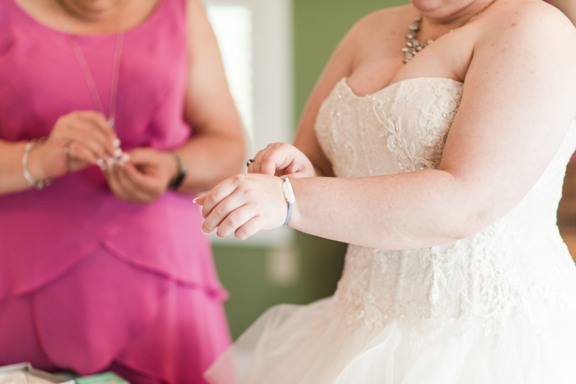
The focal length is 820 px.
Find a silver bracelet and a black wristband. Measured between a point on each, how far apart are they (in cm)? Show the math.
Silver bracelet: at (27, 171), depth: about 138.7 cm
Black wristband: at (179, 174), depth: about 149.1 cm
Offset across the image: about 24.4 cm
Depth offset = 149.1 - 138.7 = 10.4 cm
Total distance = sqrt(offset across the image^2 + depth offset^2) = sqrt(24.4^2 + 10.4^2) = 26.5 cm
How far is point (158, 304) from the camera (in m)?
1.503
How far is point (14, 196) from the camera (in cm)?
144.4
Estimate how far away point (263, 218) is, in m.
1.016
